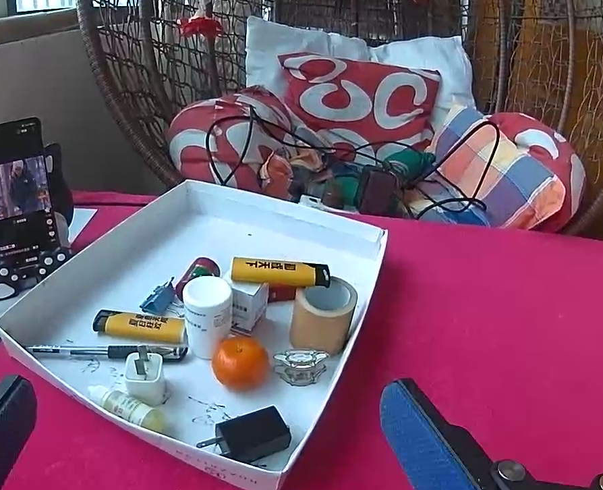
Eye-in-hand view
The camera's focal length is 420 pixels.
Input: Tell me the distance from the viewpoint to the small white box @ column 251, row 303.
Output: Somewhere near 31.8 centimetres.
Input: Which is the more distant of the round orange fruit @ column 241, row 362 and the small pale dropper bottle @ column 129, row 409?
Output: I'd go with the round orange fruit.
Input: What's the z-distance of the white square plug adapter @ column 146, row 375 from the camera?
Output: The depth is 25.8 centimetres.
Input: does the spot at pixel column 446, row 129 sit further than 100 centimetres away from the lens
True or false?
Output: False.
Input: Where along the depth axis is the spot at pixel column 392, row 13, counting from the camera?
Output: The camera is 99.4 centimetres from the spot at pixel column 392, row 13.
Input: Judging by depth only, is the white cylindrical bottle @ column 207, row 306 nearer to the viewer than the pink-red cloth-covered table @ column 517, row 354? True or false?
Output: True.
